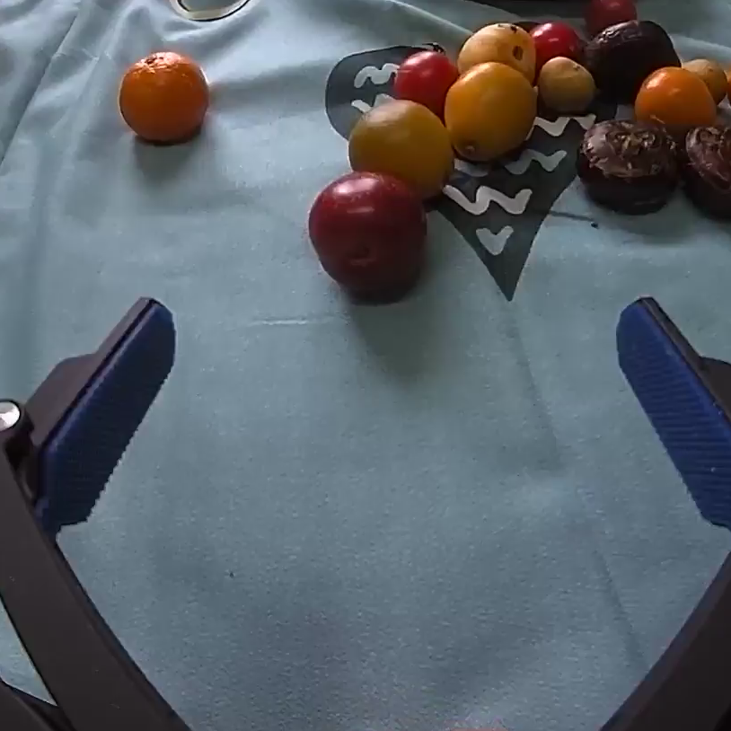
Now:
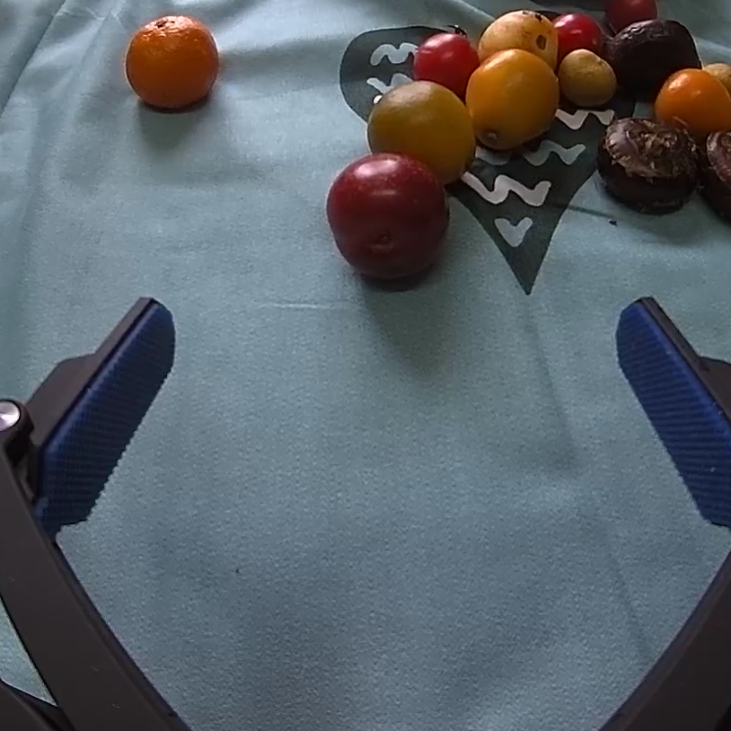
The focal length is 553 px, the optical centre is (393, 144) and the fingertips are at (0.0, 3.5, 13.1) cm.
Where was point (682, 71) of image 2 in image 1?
[661, 70]
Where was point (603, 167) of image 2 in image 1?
[582, 171]
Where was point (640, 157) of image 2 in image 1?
[617, 158]
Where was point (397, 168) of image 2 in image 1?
[373, 185]
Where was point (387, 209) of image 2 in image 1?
[365, 225]
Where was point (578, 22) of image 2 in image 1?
[556, 30]
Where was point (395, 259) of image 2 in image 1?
[376, 272]
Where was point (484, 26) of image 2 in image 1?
[462, 41]
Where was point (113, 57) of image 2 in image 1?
[108, 96]
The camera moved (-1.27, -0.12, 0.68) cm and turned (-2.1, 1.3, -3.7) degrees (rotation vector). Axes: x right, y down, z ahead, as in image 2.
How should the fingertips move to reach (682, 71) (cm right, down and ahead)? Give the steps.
Match in image 1: (661, 70)
Lens distortion: too large to triangulate
Depth by eye ≈ 21.9 cm
Right of the camera ≈ 12.8 cm
Down from the camera ≈ -3.2 cm
Offset = (right, down, depth) - fingertips = (12.8, -3.2, 21.9) - (0.0, 3.5, 13.1) = (12.8, -6.7, 8.8) cm
Between the fingers? no
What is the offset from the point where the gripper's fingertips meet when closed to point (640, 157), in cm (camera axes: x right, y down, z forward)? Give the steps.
Match in image 1: (617, 158)
Lens distortion: too large to triangulate
Depth by eye ≈ 19.3 cm
Right of the camera ≈ 9.3 cm
Down from the camera ≈ 0.5 cm
Offset = (right, down, depth) - fingertips = (9.3, 0.5, 19.3) - (0.0, 3.5, 13.1) = (9.3, -3.0, 6.2) cm
Between the fingers? no
